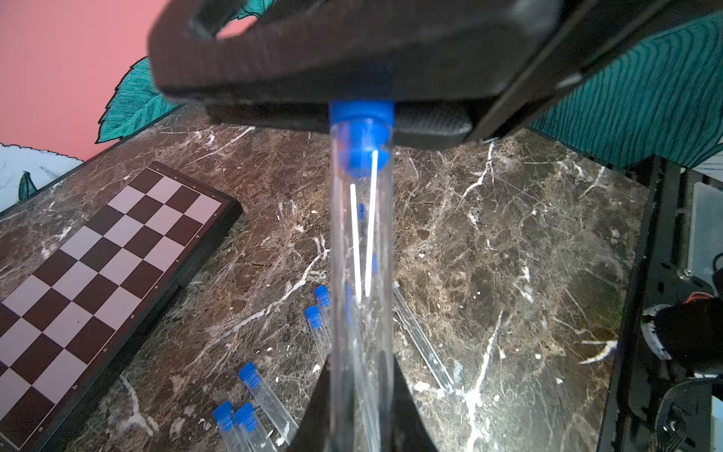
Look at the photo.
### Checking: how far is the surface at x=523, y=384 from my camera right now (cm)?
26.7 cm

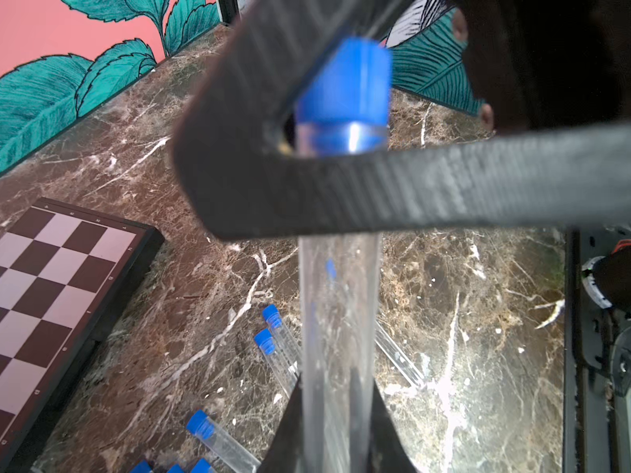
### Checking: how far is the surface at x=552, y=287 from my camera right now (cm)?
30.8 cm

